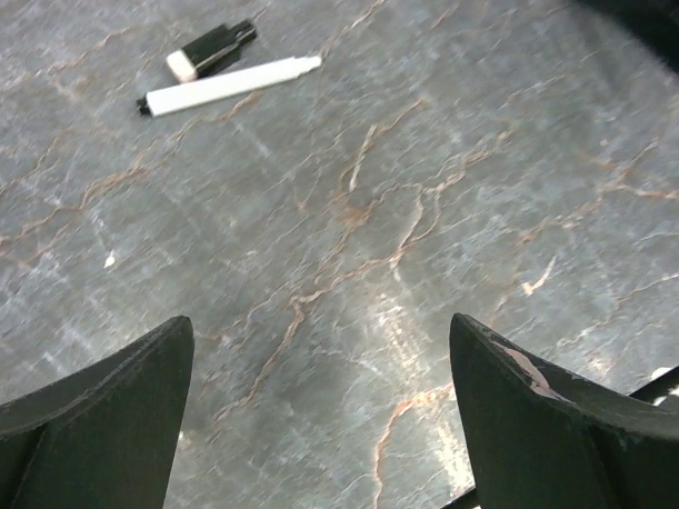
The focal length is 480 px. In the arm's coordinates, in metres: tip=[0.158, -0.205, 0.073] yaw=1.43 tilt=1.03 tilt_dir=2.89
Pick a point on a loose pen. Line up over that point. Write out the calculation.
Loose pen: at (229, 87)
Going straight down, the gripper lands at: (298, 331)
Error right in the picture ≈ -0.031 m
Error up in the picture ≈ 0.105 m
Picture right, in the arm's axes = (cos(yaw), sin(yaw)) = (cos(1.43), sin(1.43)) = (0.140, 0.990)
Picture up, in the arm's axes = (-sin(yaw), cos(yaw)) = (-0.990, 0.140)
Move = error right × picture right + error up × picture up = -0.031 × (0.140, 0.990) + 0.105 × (-0.990, 0.140) = (-0.108, -0.016) m
Target = tip + move = (0.158, -0.205) + (-0.108, -0.016) = (0.050, -0.221) m
Distance to move = √((-0.108)² + (-0.016)²) = 0.109 m
Lined up before moving (within 0.02 m)? 0.109 ≥ 0.02, so no
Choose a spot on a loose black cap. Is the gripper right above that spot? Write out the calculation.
Loose black cap: at (212, 50)
Going straight down, the gripper lands at: (298, 331)
Error right in the picture ≈ -0.038 m
Error up in the picture ≈ 0.118 m
Picture right, in the arm's axes = (cos(yaw), sin(yaw)) = (cos(1.43), sin(1.43)) = (0.140, 0.990)
Picture up, in the arm's axes = (-sin(yaw), cos(yaw)) = (-0.990, 0.140)
Move = error right × picture right + error up × picture up = -0.038 × (0.140, 0.990) + 0.118 × (-0.990, 0.140) = (-0.122, -0.021) m
Target = tip + move = (0.158, -0.205) + (-0.122, -0.021) = (0.036, -0.226) m
Distance to move = √((-0.122)² + (-0.021)²) = 0.124 m
Lined up (within 0.02 m)? 0.124 ≥ 0.02, so no
